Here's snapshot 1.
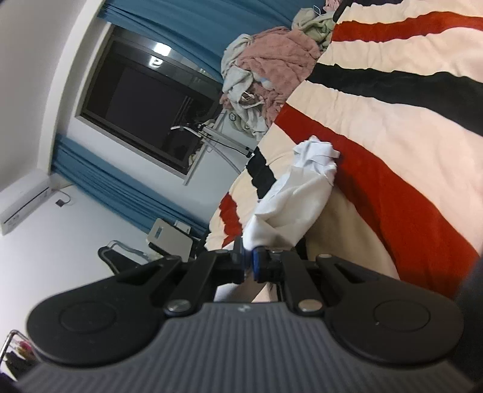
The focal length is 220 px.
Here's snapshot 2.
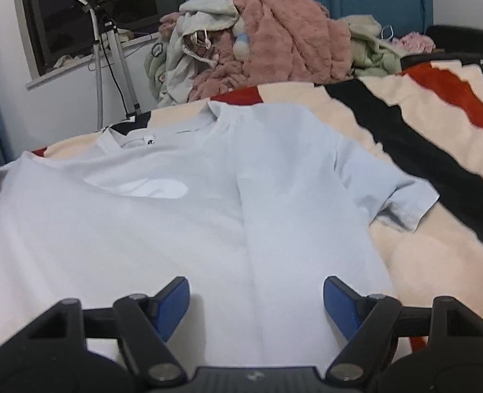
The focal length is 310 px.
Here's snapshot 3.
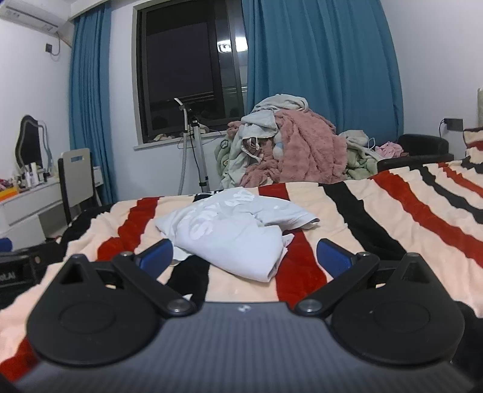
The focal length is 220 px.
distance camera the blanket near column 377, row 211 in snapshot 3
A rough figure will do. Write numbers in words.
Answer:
Fifty-two centimetres
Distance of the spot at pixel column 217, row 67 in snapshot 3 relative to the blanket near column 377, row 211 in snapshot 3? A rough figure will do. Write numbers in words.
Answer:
One hundred eighty-eight centimetres
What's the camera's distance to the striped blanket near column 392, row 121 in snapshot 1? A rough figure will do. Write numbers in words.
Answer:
Thirty centimetres
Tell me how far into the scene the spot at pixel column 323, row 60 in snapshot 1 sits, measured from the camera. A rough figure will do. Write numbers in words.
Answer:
Sixty-eight centimetres
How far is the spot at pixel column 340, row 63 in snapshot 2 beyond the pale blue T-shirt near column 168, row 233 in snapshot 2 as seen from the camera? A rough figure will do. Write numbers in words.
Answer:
Eighty-two centimetres
